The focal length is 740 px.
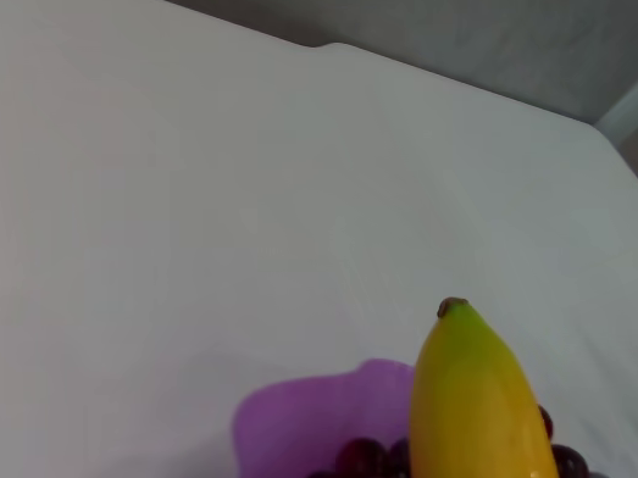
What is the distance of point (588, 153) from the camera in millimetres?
731

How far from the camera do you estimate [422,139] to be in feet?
1.79

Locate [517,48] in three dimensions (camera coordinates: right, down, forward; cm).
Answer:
(18.4, -17.7, 68.8)

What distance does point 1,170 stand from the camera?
31.1 centimetres

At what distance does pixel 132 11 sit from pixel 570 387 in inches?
13.44

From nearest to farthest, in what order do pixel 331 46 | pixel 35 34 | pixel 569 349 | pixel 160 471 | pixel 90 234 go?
pixel 160 471 → pixel 90 234 → pixel 35 34 → pixel 569 349 → pixel 331 46

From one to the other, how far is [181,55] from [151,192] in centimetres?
12.3

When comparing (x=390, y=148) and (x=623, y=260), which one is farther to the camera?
(x=623, y=260)

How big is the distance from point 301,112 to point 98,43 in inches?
5.20

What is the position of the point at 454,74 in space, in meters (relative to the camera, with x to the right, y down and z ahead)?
(0.125, -0.152, 0.687)

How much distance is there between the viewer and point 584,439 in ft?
1.37

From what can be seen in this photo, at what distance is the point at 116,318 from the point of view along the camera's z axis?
0.965 feet

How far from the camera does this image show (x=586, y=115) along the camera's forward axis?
2.672 feet

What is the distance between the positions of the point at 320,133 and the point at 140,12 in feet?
0.42

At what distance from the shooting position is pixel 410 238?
45.0cm

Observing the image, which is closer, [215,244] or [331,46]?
[215,244]

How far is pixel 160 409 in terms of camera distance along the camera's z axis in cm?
28.0

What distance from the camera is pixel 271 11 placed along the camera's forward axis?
1.862 feet

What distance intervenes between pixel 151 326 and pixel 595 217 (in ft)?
1.49

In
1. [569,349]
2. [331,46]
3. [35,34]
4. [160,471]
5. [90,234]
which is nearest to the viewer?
[160,471]

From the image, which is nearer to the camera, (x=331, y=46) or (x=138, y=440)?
(x=138, y=440)

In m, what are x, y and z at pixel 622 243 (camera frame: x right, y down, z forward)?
(0.258, 0.004, 0.633)

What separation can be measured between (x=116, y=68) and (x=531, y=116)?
441 mm
